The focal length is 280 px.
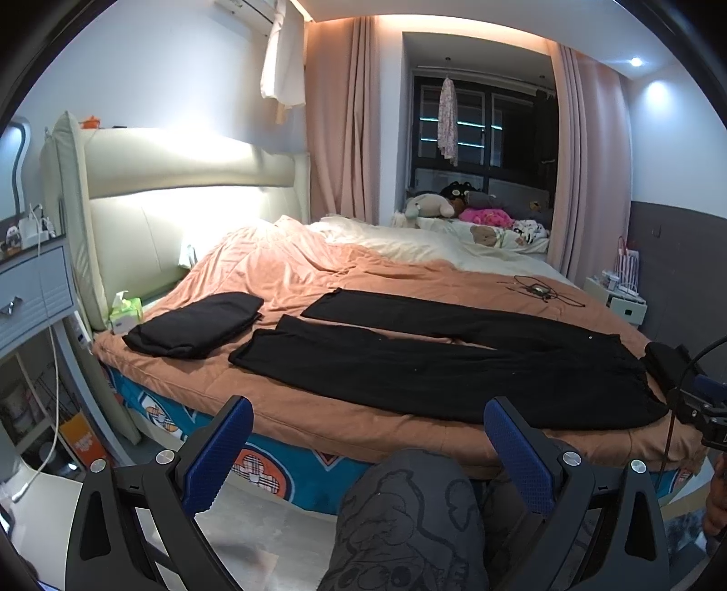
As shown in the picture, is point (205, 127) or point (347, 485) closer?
point (347, 485)

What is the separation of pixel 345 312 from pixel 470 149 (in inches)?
94.60

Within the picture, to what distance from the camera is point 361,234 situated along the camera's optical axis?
1.419 meters

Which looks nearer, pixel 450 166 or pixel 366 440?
pixel 366 440

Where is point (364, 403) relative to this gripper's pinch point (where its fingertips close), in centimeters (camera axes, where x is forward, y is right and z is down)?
(25.8, 0.0, 9.2)

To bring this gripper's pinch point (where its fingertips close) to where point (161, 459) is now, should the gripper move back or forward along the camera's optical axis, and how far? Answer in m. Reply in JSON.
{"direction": "back", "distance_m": 0.071}

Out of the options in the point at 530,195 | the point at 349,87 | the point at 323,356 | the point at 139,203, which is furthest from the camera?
the point at 530,195

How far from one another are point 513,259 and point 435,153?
148.9cm

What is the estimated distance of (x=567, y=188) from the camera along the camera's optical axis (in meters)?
1.351

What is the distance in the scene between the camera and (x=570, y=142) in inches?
47.76

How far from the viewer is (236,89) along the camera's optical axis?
3.013 feet

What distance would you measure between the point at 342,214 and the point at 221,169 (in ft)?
3.228

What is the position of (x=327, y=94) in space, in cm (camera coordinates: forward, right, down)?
(148.4, -25.3, -150.7)

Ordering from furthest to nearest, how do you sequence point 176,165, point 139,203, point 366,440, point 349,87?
point 349,87 → point 176,165 → point 139,203 → point 366,440

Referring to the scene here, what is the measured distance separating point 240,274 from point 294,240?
1.103 ft

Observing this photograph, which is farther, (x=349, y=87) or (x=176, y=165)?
(x=349, y=87)

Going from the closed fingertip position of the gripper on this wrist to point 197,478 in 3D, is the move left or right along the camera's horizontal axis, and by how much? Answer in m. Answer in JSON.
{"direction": "left", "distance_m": 0.049}

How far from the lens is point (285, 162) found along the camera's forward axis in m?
1.493

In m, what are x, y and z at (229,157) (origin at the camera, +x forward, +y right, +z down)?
(1.028, -0.615, -0.712)

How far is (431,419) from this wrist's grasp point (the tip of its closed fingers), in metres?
0.275

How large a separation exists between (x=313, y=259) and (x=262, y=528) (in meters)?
0.917

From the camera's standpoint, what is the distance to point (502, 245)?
67.24 inches

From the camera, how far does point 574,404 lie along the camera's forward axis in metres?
0.346

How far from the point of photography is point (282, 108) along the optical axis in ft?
4.070

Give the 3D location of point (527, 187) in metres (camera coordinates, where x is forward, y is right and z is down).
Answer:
(2.178, 1.576, -1.228)

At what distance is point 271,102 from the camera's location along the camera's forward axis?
1.196 m

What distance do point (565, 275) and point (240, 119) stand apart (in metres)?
2.179
